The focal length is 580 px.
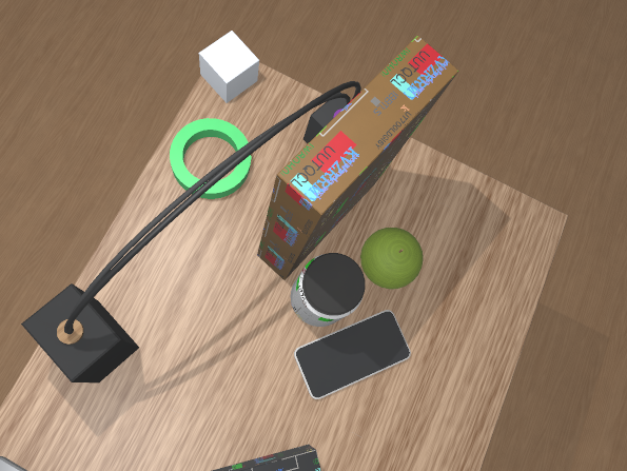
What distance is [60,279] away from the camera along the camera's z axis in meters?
1.575

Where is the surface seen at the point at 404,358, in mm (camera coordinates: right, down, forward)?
(121, 165, 773)

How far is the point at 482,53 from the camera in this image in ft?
6.433

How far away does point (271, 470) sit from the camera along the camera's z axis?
25.98 inches

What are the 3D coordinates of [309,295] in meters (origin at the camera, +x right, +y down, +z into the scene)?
(-0.005, 0.069, 0.663)

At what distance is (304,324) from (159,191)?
0.269m

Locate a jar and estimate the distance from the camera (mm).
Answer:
(328, 290), 668 mm

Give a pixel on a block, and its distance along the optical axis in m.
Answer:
[229,66], 0.787 m

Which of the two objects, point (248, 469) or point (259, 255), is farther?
point (259, 255)

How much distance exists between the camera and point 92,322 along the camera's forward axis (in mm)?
601

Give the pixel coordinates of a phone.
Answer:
(351,354)

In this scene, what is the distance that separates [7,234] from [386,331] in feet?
4.096

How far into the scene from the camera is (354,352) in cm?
76.6

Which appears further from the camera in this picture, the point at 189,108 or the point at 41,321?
the point at 189,108

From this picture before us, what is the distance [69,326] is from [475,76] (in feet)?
5.586

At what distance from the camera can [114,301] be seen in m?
0.744

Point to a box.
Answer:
(350, 155)

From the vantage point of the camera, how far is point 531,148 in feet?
6.223

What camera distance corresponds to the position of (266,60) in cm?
183.4

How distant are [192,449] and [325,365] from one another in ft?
0.644

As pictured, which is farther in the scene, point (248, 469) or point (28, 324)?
point (248, 469)
